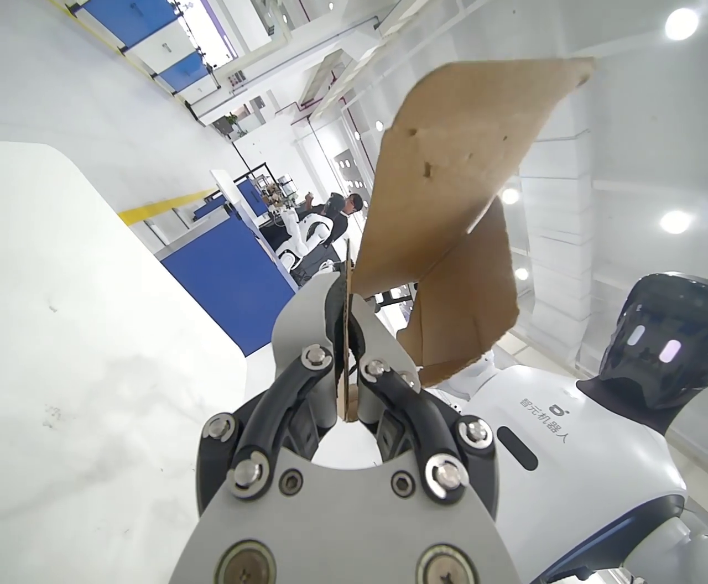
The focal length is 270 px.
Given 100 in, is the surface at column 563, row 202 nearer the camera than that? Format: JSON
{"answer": false}
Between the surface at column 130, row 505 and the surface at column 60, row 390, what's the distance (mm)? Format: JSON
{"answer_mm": 144}
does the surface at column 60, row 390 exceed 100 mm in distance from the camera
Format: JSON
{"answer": true}
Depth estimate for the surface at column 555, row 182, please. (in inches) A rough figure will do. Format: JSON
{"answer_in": 261}
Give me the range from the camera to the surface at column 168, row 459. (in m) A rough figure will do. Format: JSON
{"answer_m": 0.34}
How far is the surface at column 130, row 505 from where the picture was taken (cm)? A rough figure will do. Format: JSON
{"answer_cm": 26}
